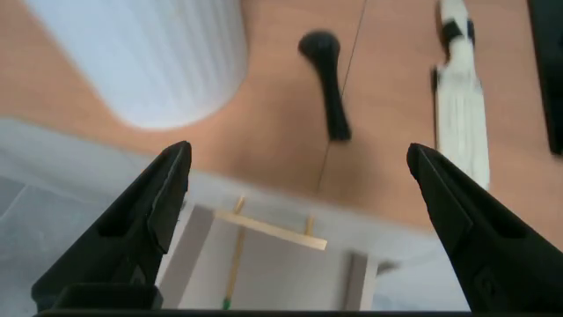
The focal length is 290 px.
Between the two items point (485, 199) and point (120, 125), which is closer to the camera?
point (485, 199)

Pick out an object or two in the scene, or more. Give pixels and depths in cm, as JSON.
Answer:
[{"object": "black spoon", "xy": [327, 84], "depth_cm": 31.2}]

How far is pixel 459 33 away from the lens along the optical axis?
36.1 centimetres

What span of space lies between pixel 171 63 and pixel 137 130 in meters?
0.113

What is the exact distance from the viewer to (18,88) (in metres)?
0.340

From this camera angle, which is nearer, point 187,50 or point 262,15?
point 187,50

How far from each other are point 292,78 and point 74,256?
298 mm

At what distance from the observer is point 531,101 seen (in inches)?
12.81

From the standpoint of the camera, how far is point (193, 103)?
270 millimetres

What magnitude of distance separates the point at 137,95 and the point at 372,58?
10.66 inches

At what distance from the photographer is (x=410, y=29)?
0.387 m

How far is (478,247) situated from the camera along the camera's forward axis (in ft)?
0.271

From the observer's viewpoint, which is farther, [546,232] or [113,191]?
[113,191]

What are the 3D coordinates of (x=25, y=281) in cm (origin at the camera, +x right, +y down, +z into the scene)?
(-89.3, 42.8, 100.3)

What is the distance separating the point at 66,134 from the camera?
312 mm

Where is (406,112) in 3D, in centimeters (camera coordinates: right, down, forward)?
(13.6, -5.0, 31.3)

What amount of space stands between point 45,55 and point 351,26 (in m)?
0.399

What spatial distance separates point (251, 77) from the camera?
0.335 meters
